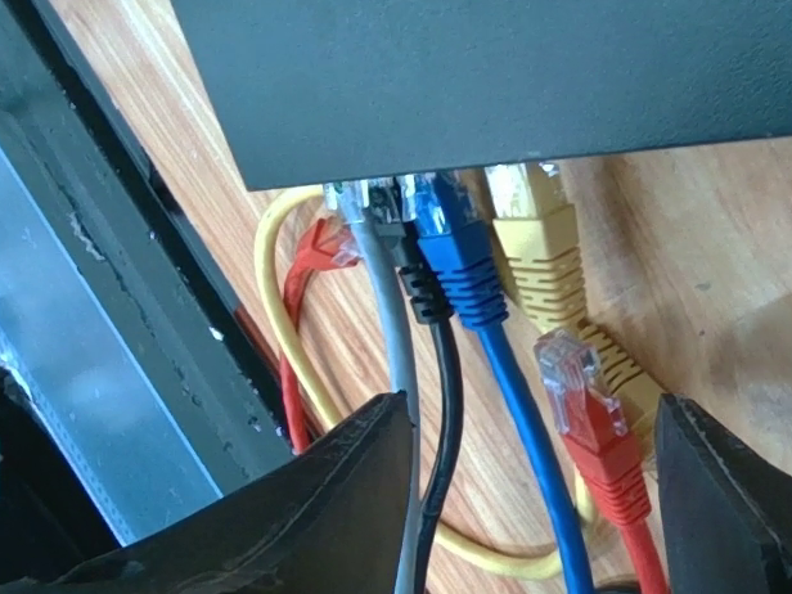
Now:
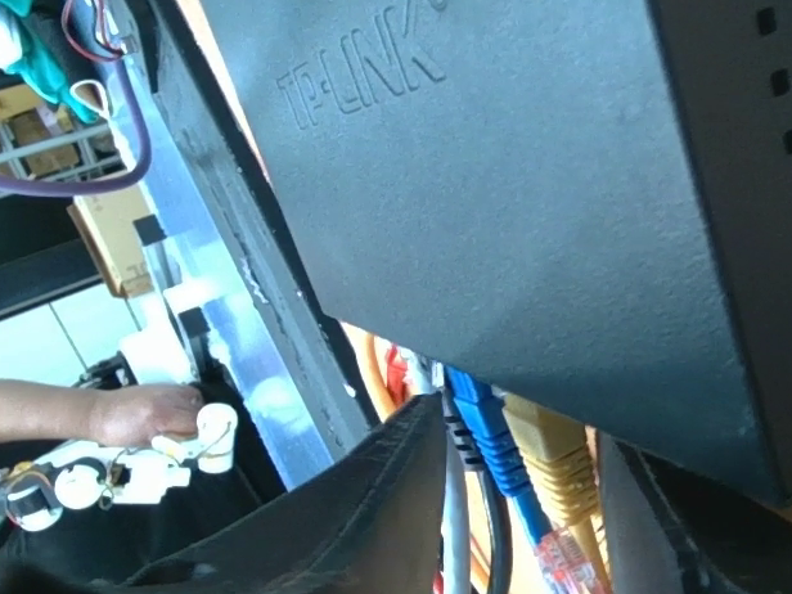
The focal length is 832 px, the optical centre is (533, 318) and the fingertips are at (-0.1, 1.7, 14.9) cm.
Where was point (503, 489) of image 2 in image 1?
[468, 325]
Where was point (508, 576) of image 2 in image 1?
[456, 444]
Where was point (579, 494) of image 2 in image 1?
[578, 295]
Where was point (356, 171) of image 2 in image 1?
out of view
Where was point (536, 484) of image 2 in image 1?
[524, 293]
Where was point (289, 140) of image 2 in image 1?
out of view
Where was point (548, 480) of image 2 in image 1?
[542, 280]
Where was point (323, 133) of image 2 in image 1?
out of view
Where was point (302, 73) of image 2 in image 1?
out of view
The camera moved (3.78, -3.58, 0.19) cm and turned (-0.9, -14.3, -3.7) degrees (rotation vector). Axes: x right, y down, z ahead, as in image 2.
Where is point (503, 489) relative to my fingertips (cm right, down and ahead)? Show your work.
In image 1: (468, 325)
Lens distortion: small
Without the rotation = (468, 325) rotated by (0.9, 14.3, 3.7) degrees = (677, 314)
Shift in y = 314 - 489 = -175 px
Pixels from centre = 314 - 318 = -4 px
Depth = (focal length * move down - pixels from centre * move ahead) / shift = (832 * (-3.58) - (-4) * 0.19) / (-175) = (-2978.56 - (-0.76)) / (-175) = -2977.8 / (-175) = 17.0 cm
Right of the camera = (x - centre x) * depth / focal length = (503 - 533) * 17.0 / 832 = -0.6 cm
Down from the camera = (y - centre y) * depth / focal length = (489 - 318) * 17.0 / 832 = 3.5 cm
Offset = (right, down, depth) - fingertips = (-0.6, 3.5, 17.0) - (-0.1, 1.7, 14.9) = (-0.5, 1.8, 2.1) cm
Between the fingers? no
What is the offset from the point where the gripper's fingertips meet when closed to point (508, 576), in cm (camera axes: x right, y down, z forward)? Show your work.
In image 1: (456, 444)
Lens distortion: small
Without the rotation = (456, 444) rotated by (0.9, 14.3, 3.7) degrees = (657, 433)
Shift in x = 657 - 508 = 149 px
Pixels from centre = 657 - 533 = 124 px
Depth = (focal length * move right - pixels from centre * move ahead) / shift = (832 * 3.78 - 124 * 0.19) / 149 = (3144.96 - 23.56) / 149 = 3121.4 / 149 = 20.9 cm
Right of the camera = (x - centre x) * depth / focal length = (508 - 533) * 20.9 / 832 = -0.6 cm
Down from the camera = (y - centre y) * depth / focal length = (576 - 318) * 20.9 / 832 = 6.5 cm
Offset = (right, down, depth) - fingertips = (-0.6, 6.5, 20.9) - (-0.1, 1.7, 14.9) = (-0.5, 4.8, 6.0) cm
Between the fingers? no
